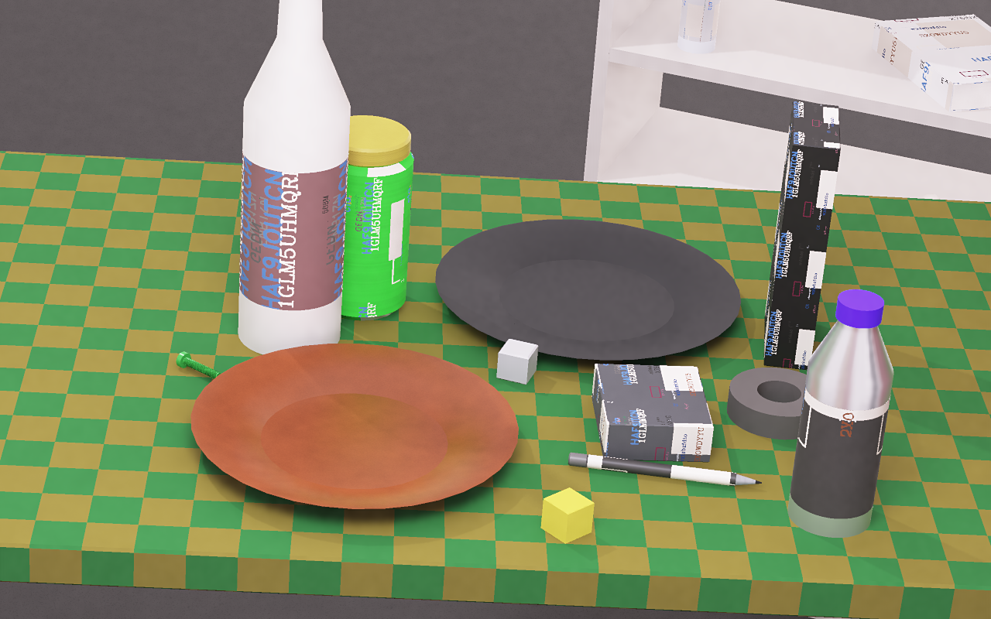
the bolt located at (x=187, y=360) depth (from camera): 1.89 metres.
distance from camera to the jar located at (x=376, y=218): 1.93 metres.
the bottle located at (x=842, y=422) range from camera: 1.71 metres.
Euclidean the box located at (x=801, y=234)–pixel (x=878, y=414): 0.23 metres.
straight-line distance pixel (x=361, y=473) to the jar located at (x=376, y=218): 0.24 metres.
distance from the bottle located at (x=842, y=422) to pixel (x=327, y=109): 0.43 metres.
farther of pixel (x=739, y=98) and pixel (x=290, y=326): Pixel (x=739, y=98).
